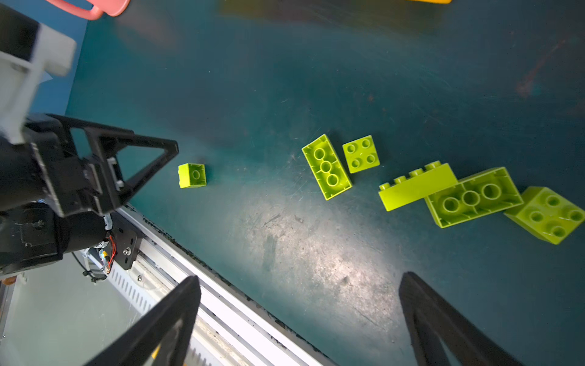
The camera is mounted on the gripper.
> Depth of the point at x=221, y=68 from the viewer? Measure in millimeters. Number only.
322
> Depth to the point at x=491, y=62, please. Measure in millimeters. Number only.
204
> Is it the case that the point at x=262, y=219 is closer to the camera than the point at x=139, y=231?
Yes
